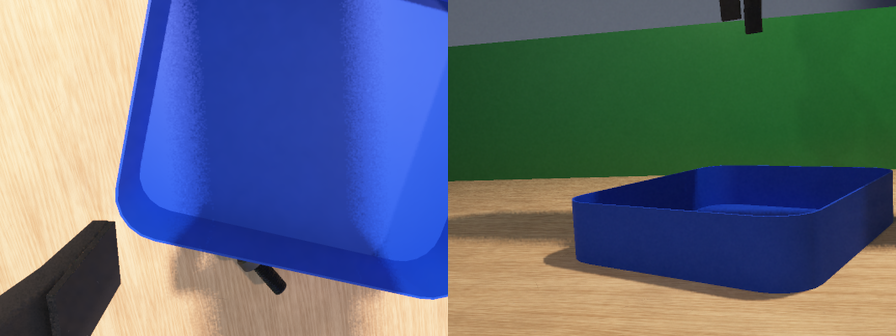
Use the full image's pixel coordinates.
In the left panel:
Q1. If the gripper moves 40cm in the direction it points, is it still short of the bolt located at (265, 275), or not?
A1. no

